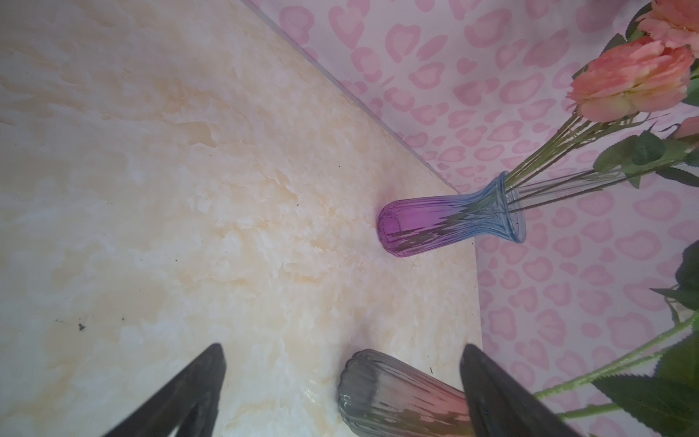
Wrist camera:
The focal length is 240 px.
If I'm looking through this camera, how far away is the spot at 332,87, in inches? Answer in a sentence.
The distance between the lens and the spot at 332,87 is 18.4 in.
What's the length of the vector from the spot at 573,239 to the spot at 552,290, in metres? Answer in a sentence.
Taking depth into account, the spot at 573,239 and the spot at 552,290 are 0.148 m apart.
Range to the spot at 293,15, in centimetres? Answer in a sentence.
The depth of the spot at 293,15 is 40.6 cm.
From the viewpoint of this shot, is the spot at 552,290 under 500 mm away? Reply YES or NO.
NO
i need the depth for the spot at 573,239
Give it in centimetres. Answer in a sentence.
The estimated depth of the spot at 573,239 from the camera is 69.3 cm.
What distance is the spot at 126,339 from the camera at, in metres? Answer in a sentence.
The distance between the lens and the spot at 126,339 is 0.215 m.
